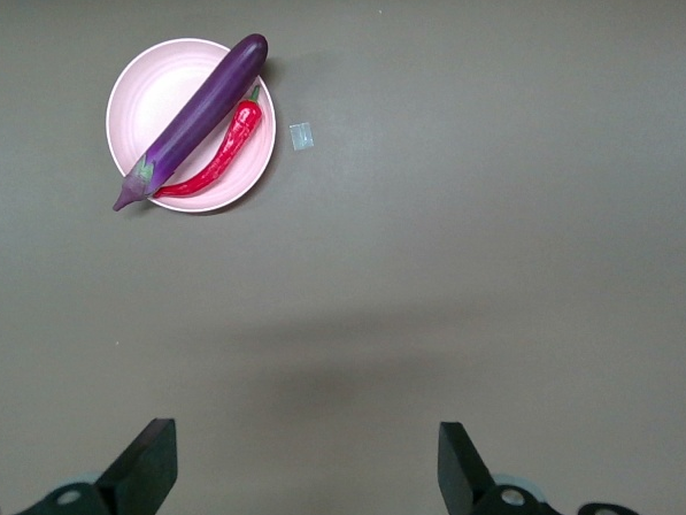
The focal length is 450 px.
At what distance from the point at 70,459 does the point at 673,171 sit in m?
0.845

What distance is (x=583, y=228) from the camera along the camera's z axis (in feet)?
1.798

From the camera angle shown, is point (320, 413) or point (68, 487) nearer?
point (68, 487)

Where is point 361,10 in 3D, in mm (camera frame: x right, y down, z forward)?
(22, -293, 529)

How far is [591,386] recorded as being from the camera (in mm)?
564

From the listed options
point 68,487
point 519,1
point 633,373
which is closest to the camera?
point 68,487

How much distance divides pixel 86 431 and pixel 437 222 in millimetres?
524

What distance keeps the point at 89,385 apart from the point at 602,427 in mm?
663

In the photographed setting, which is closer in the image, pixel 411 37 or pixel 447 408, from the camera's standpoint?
pixel 411 37

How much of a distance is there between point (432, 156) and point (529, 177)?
0.121 metres

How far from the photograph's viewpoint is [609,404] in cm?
56.6

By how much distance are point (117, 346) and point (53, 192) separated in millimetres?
208

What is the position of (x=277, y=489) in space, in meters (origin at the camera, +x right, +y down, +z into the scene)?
(-0.086, 0.303, 0.575)

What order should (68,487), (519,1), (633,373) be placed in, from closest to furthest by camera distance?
(68,487) < (519,1) < (633,373)

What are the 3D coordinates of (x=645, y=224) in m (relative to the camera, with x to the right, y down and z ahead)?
(0.372, -0.040, 0.548)

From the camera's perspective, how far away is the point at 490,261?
21.73 inches

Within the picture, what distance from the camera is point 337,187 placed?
54.5cm

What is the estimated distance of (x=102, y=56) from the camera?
0.533m

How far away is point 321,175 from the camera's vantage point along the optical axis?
544 millimetres

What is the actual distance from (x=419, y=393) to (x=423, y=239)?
19.6 cm

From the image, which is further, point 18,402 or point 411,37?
point 18,402

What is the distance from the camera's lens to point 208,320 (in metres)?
0.558

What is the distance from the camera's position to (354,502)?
577mm
